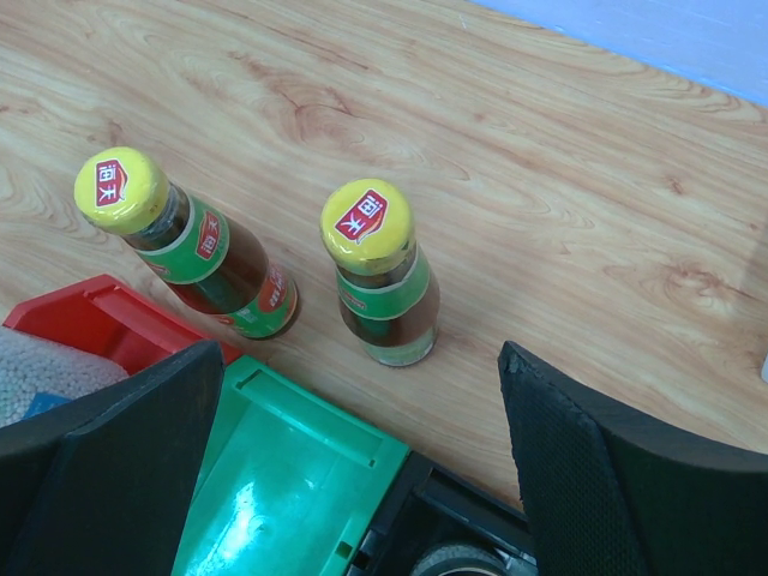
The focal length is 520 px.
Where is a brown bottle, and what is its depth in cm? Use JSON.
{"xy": [205, 255], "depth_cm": 23.6}
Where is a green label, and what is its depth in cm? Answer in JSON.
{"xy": [385, 303], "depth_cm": 21.4}
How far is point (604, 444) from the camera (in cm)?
7.7
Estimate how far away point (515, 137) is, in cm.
38.9
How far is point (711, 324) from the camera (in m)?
0.34
